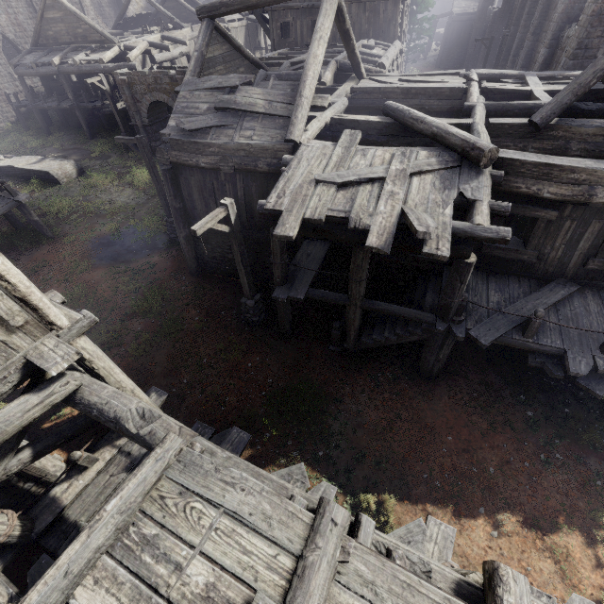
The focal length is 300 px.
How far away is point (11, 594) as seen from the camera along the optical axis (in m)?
4.95

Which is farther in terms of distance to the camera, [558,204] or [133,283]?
[133,283]

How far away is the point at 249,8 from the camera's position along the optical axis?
10148 mm

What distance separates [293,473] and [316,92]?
46.9ft

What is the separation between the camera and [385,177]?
22.6 feet

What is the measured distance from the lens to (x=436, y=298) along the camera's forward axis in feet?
28.1

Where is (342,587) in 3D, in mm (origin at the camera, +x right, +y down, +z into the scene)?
(402, 2864, 3029)

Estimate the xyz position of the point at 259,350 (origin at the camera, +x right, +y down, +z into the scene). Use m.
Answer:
(-1.49, 1.69, 10.48)

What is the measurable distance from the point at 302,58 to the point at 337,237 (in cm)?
1372

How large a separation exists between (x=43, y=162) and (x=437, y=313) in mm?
27205

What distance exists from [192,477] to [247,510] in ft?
2.72

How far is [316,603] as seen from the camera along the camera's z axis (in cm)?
284

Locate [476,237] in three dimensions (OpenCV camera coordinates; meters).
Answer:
(3.40, -1.26, 5.89)

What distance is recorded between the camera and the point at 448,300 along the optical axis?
23.4 feet

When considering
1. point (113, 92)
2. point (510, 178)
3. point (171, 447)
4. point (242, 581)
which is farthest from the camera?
point (113, 92)

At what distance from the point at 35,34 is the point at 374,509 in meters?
38.1

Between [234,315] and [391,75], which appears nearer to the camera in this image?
[234,315]

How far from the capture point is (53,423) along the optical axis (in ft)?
29.5

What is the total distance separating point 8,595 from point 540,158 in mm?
13042

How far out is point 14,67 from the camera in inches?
927

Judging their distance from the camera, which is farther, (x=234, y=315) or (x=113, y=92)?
(x=113, y=92)

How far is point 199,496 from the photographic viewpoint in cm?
365

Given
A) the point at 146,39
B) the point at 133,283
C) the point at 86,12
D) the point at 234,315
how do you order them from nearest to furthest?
the point at 234,315, the point at 133,283, the point at 146,39, the point at 86,12
